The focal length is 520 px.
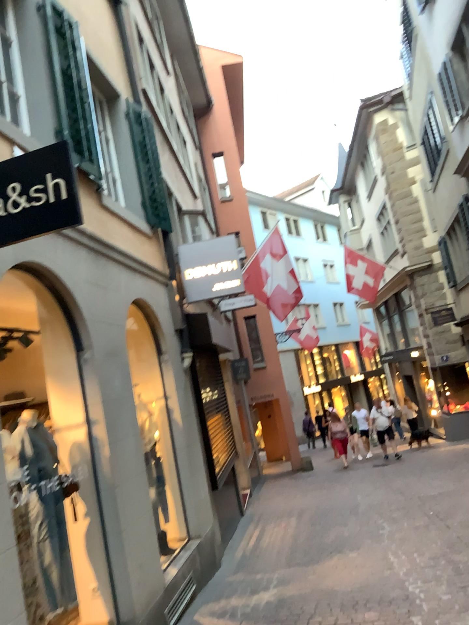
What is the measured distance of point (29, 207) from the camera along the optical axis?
2334 mm

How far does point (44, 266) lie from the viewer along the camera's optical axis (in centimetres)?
367

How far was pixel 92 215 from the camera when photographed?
4605 mm

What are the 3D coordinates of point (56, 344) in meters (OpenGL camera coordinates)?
(-1.39, -0.30, -4.09)

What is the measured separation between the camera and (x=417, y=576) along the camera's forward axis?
4.39 meters

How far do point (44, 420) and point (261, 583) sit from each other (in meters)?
2.56

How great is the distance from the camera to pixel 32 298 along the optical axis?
4062 millimetres

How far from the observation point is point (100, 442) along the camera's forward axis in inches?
155

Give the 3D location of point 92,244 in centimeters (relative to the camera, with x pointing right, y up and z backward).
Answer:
(-118, 52, -441)

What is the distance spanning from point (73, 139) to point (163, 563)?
3713 mm

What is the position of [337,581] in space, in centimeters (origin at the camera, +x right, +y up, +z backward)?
(90, -240, -455)

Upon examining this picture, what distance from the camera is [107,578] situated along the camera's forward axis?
383 centimetres

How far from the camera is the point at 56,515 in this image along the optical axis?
11.3 ft

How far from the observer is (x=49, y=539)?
3.39 metres

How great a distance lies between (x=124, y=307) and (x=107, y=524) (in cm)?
192
